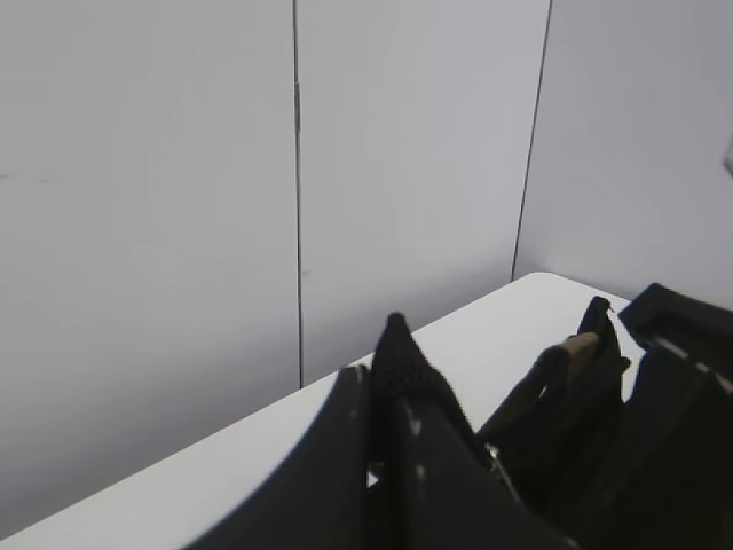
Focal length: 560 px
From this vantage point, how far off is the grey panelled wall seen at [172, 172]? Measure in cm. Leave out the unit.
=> 46.9
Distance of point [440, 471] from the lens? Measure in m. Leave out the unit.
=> 0.079
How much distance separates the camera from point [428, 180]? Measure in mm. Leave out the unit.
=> 710
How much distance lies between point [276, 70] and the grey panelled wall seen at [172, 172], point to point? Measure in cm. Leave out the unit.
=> 13.3
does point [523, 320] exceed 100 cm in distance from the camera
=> no
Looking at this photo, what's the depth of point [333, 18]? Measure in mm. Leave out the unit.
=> 539
